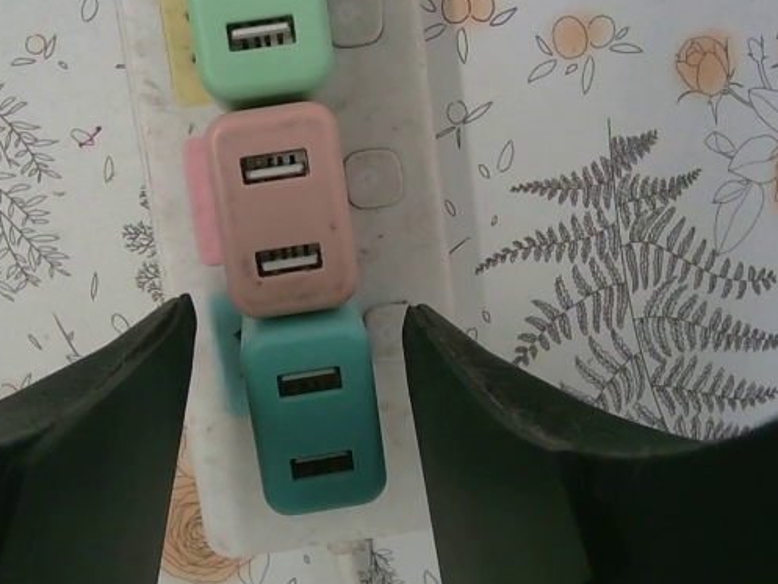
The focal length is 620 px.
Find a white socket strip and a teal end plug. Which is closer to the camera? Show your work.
White socket strip: pixel (376, 91), depth ≈ 15.9 cm
Teal end plug: pixel (307, 364), depth ≈ 12.0 cm
Depths: 12.0 < 15.9
Closer: teal end plug
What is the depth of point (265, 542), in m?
0.173
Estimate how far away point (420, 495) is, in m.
0.173
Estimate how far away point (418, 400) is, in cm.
13.0
